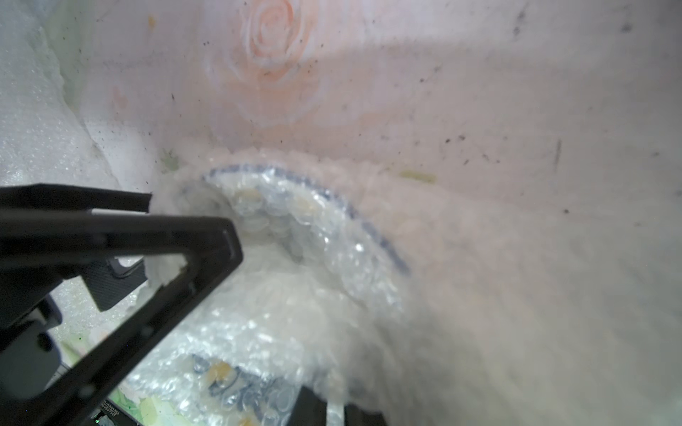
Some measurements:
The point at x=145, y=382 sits 12.0 centimeters from the camera.
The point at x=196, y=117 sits 14.4 centimeters from the camera.
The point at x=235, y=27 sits 12.0 centimeters from the camera.
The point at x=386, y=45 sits 9.7 centimeters from the camera.
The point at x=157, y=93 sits 15.2 centimeters from the camera.
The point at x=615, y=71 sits 7.4 centimeters from the camera.
